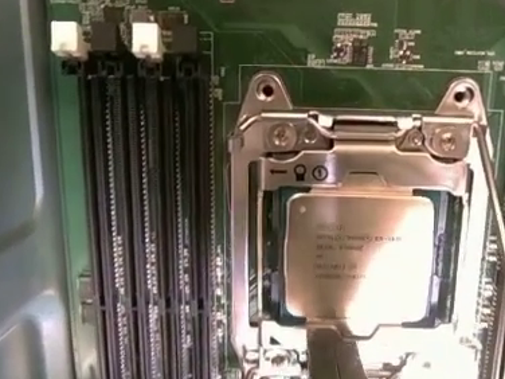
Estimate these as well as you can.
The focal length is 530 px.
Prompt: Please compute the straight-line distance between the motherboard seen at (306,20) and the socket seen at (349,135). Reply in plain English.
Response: About 3.4 centimeters, straight-line.

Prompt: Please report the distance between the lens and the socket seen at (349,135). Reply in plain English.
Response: Close to 14.6 centimeters.

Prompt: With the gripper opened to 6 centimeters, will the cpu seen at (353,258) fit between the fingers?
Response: yes

